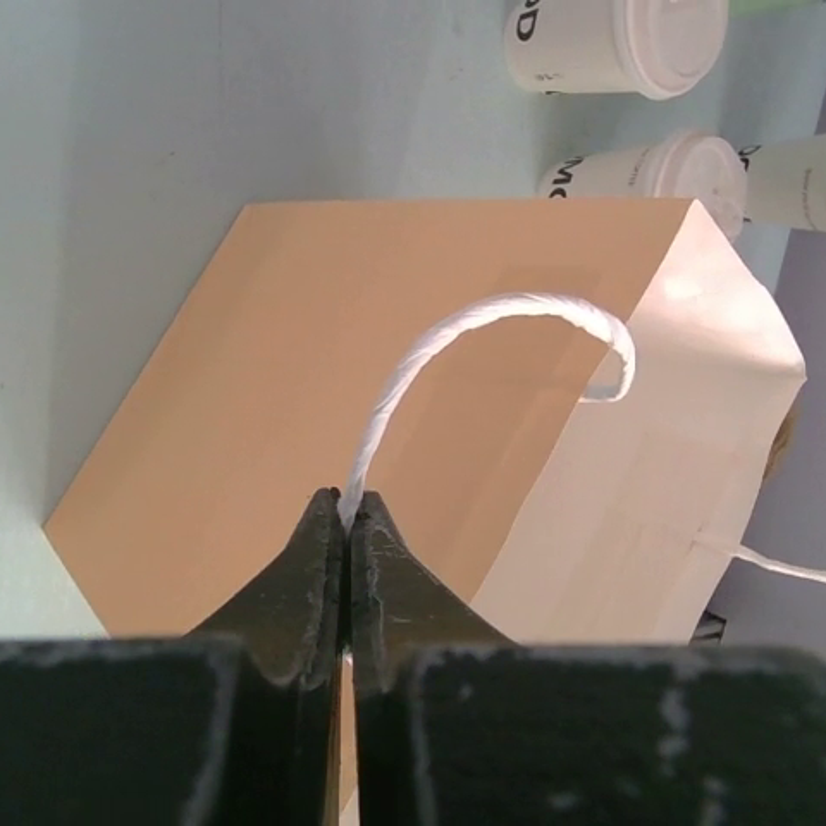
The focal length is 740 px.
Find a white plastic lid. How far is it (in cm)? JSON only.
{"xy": [689, 47], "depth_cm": 43.1}
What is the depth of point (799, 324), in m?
0.826
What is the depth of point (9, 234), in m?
0.349
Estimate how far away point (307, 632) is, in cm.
7.8
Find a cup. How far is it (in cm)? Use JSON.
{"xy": [639, 47], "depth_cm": 41.2}
